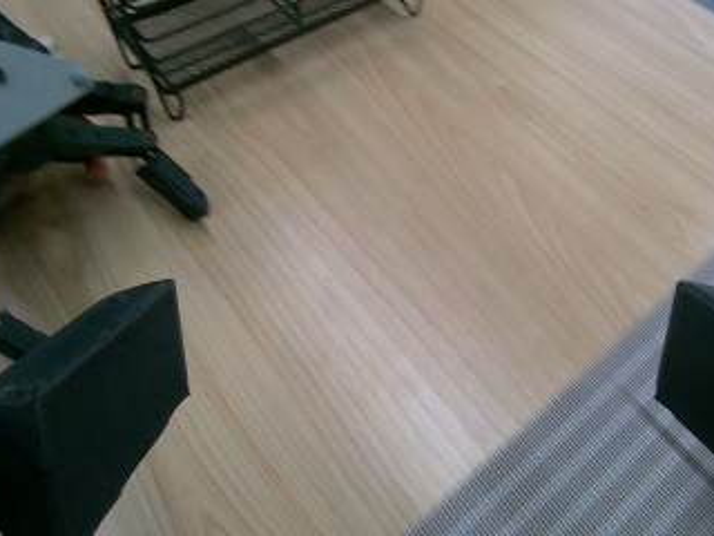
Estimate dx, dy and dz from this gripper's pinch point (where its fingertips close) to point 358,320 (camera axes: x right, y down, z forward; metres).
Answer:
(-0.013, 0.020, 0.132)

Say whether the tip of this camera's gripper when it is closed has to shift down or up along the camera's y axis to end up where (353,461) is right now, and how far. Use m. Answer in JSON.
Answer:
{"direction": "down", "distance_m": 0.077}

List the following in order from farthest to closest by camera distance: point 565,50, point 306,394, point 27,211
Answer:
point 565,50
point 27,211
point 306,394

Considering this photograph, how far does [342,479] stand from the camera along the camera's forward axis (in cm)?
20.7

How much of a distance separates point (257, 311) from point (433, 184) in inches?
4.99

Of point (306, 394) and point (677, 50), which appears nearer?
point (306, 394)

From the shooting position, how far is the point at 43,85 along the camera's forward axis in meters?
0.182

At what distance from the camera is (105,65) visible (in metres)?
0.344

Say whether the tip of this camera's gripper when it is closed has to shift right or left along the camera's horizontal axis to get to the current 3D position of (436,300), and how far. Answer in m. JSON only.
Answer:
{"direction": "right", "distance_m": 0.028}

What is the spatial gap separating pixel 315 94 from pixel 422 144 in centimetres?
8.3

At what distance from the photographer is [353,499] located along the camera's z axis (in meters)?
0.203

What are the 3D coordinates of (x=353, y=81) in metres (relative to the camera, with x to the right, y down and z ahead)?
(-0.002, -0.129, 0.335)

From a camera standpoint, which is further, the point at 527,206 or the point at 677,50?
the point at 677,50

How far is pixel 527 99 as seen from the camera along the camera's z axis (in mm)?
327

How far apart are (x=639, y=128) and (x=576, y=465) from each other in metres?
0.228

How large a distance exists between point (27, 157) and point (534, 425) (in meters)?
0.255

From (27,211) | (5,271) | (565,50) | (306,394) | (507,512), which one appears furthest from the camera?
(565,50)

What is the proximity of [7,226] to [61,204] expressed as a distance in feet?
0.095

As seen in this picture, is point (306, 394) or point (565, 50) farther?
point (565, 50)

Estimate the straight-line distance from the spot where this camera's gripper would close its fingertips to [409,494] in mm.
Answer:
128

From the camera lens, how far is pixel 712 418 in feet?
0.250

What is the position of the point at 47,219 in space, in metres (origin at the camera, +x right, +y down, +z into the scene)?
(-0.172, -0.027, 0.275)

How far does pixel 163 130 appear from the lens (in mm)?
311

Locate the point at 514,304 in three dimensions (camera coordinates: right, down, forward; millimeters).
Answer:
(81, 19, 248)

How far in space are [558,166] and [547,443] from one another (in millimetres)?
169

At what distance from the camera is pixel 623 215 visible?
0.909ft

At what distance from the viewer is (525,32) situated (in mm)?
365
